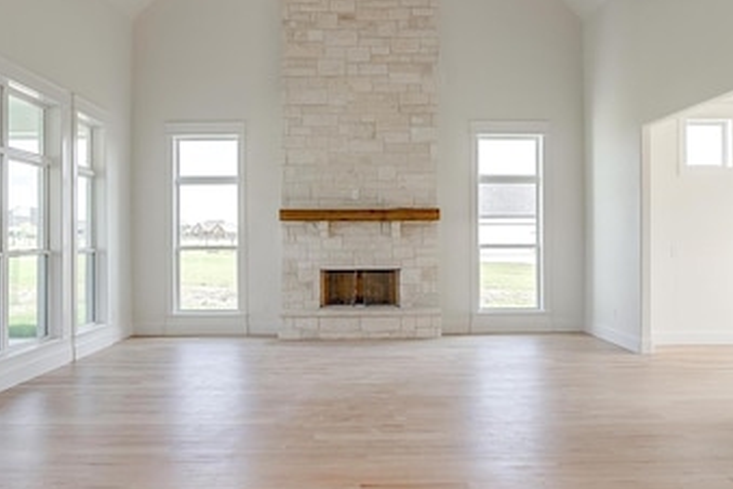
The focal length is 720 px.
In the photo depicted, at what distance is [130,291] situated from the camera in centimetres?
790

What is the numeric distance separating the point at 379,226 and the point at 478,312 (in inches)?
59.1

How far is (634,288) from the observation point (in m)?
6.68

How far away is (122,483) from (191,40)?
19.2 ft

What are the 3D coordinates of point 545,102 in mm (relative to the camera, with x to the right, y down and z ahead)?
(2021, -1597, 8047)

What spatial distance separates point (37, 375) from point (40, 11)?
9.41 feet

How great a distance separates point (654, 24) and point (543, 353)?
307 centimetres

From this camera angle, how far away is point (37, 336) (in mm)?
6014

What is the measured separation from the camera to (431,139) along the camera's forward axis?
7.87m

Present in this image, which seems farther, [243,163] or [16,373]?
[243,163]

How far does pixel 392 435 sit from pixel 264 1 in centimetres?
565

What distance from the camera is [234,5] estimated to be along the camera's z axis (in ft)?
26.0

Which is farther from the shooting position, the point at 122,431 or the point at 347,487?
the point at 122,431

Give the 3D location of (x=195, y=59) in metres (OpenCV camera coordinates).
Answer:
(-1.89, -2.05, 7.93)

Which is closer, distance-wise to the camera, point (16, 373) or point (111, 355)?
point (16, 373)

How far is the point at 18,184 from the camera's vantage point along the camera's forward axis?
5.61m

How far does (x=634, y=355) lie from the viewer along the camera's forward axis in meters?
6.43

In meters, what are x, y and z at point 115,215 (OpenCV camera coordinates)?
(-2.59, -0.30, 7.43)

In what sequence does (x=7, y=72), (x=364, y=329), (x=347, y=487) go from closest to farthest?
(x=347, y=487)
(x=7, y=72)
(x=364, y=329)

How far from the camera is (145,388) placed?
5.16 meters

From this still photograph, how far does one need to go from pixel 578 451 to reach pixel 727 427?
1063 millimetres

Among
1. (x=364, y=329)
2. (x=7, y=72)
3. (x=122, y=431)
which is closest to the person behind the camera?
(x=122, y=431)

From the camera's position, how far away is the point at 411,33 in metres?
7.85
